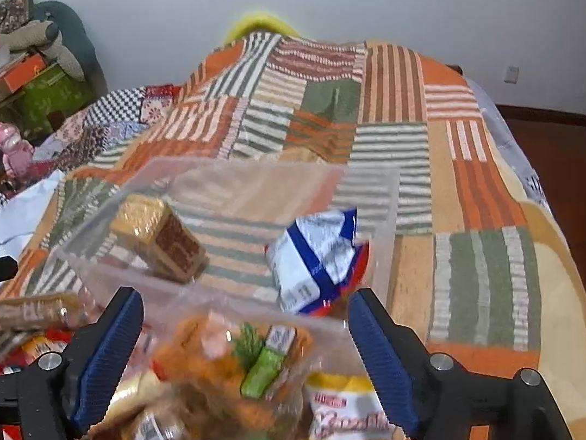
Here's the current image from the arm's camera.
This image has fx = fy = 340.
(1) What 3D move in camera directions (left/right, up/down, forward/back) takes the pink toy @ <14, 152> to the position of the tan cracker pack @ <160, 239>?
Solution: right: 700 mm / down: 218 mm / back: 666 mm
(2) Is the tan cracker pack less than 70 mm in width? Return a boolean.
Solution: true
